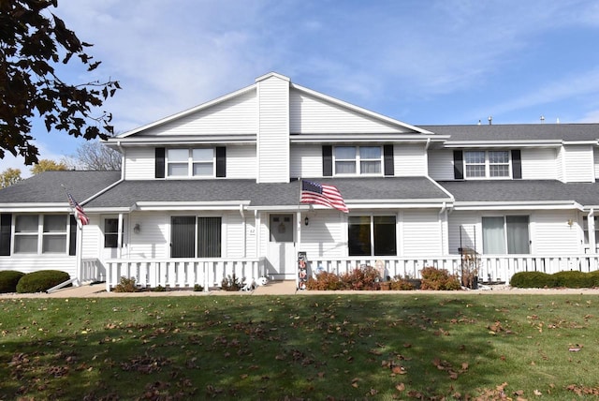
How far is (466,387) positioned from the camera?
5062 millimetres

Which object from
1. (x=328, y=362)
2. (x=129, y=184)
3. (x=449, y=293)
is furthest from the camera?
(x=129, y=184)

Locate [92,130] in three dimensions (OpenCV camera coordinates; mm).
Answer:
(-2277, -766, 4605)

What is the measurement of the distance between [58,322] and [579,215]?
699 inches

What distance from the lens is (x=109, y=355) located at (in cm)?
649

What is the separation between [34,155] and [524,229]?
663 inches

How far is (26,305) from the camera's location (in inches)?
416

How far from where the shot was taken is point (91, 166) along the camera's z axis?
51.0 metres

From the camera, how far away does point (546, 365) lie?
5746mm

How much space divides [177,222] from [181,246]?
0.93 m

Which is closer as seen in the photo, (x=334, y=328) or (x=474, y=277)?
(x=334, y=328)

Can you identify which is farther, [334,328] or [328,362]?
[334,328]

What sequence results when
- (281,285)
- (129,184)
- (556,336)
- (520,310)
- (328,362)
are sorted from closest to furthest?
1. (328,362)
2. (556,336)
3. (520,310)
4. (281,285)
5. (129,184)

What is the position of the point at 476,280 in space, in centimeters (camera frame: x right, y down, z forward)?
(552, 249, 1305)

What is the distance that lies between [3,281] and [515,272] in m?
16.5

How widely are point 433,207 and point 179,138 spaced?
410 inches

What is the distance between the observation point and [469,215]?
16547mm

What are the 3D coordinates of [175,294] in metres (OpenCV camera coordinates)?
(-3.58, 2.72, 12.10)

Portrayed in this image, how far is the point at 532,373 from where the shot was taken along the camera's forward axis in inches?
216

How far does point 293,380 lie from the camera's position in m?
5.39

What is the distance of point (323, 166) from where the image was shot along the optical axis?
1759 centimetres

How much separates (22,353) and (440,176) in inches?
642

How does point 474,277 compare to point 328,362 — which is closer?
point 328,362
